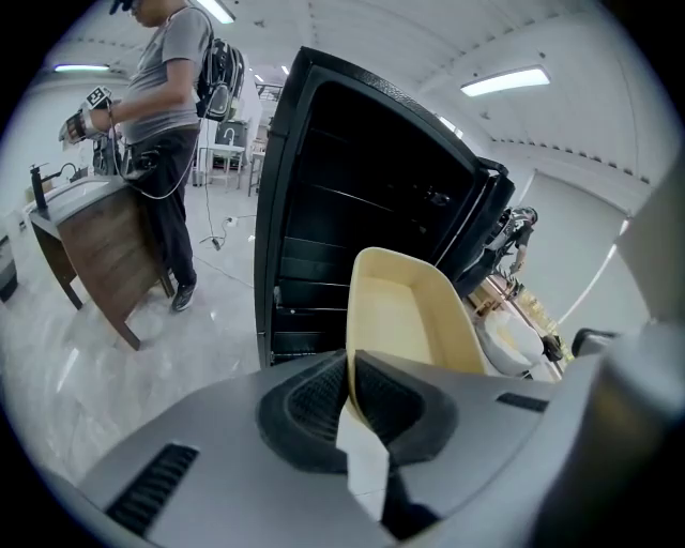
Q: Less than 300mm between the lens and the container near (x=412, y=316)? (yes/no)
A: yes
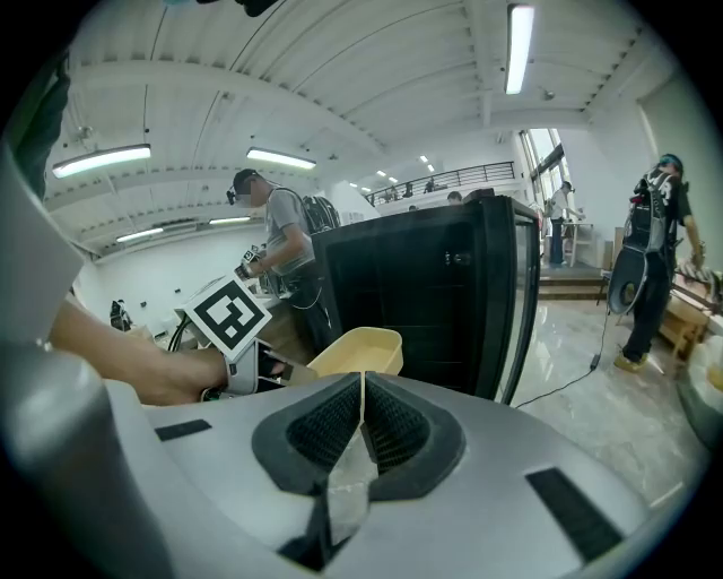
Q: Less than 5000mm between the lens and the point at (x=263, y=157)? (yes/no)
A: yes
